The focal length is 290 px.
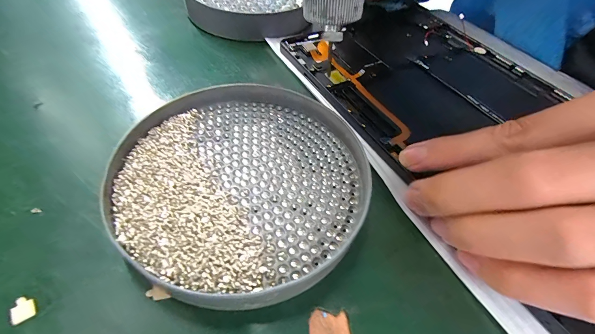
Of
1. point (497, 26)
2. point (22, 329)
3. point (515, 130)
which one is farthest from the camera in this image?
point (497, 26)

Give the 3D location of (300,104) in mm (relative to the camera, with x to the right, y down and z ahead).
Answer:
(2, -36, 168)

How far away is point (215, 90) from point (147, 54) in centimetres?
8.9

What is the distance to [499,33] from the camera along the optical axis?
0.817 feet

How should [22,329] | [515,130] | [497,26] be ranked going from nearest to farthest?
1. [22,329]
2. [515,130]
3. [497,26]

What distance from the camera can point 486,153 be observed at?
130 mm

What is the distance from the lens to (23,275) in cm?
11.1

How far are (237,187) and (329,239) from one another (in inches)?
1.90

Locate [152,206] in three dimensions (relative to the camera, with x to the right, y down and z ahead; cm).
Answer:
(-6.0, 1.6, 12.0)

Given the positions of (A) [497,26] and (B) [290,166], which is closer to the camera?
(B) [290,166]

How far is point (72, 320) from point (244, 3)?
24.7 centimetres

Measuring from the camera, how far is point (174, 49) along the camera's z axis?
0.728 ft

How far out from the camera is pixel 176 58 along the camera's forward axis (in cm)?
21.7

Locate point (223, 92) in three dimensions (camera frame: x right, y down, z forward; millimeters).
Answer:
(-42, -43, 166)

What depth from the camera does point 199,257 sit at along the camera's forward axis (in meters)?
0.11

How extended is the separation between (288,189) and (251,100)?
2.63 inches

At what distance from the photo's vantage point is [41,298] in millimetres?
107

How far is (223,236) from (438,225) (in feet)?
0.30

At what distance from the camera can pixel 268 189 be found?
5.35 inches

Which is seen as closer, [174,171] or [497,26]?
[174,171]

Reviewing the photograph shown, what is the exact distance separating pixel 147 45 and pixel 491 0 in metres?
0.28

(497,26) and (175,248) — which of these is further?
(497,26)

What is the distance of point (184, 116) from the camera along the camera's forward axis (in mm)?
159
